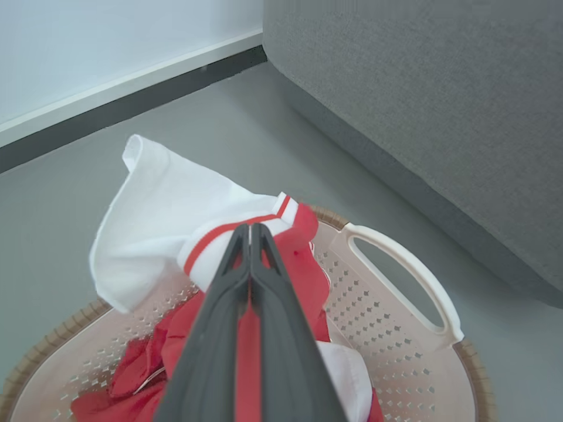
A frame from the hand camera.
Input: Estimate the distance between the camera and the dark baseboard at pixel 50,132. (Unit: m)
Output: 0.394
Input: Is the separation between the spot at 499,74 and the camera under 0.14 m?
Output: no
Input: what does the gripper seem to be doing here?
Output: it seems to be moving red and white cloth into or out of a basket.
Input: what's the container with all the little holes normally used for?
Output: holding laundry
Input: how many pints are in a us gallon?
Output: 8 pints
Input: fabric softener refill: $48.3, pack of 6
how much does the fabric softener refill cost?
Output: $48.3
Input: Nearer to camera: the spot at 238,116, or the spot at 82,90?
Output: spot at 82,90
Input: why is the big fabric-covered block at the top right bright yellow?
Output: it's not yellow, it's grey
Input: how much further back is the spot at 37,115 compared to the spot at 358,401
(Unit: m)
Output: 0.099
